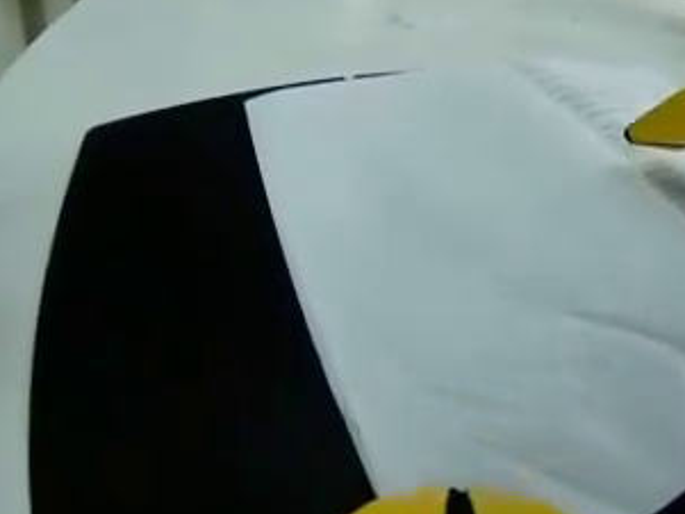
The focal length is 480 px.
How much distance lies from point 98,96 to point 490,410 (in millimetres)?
350

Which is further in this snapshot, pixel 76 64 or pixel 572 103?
pixel 76 64

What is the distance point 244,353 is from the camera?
15.6cm

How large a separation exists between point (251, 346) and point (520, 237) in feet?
0.378

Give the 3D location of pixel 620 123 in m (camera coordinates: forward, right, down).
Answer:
(0.264, 0.175, -0.089)

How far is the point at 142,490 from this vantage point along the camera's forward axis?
4.78 inches

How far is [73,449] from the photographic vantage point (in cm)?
13.0

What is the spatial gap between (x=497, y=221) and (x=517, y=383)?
0.080 meters

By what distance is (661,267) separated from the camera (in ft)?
0.556

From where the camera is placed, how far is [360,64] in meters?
0.344

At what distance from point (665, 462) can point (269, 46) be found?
0.395 m

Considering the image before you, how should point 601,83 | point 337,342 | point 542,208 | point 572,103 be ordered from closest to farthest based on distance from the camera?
point 337,342 < point 542,208 < point 572,103 < point 601,83

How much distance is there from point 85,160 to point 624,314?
11.44 inches

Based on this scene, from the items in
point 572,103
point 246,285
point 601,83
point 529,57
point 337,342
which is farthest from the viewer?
point 529,57

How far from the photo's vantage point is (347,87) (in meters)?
0.303

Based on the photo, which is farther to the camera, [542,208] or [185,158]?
[185,158]

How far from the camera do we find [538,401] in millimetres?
134

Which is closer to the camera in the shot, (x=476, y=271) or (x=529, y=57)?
(x=476, y=271)

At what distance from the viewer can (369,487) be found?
0.397ft

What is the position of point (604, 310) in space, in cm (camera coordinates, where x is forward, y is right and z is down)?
(15.6, 9.5, 2.0)

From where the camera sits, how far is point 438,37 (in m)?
0.403

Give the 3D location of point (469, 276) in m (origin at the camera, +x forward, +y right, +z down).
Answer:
(0.175, 0.048, 0.007)

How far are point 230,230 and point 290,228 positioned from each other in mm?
26
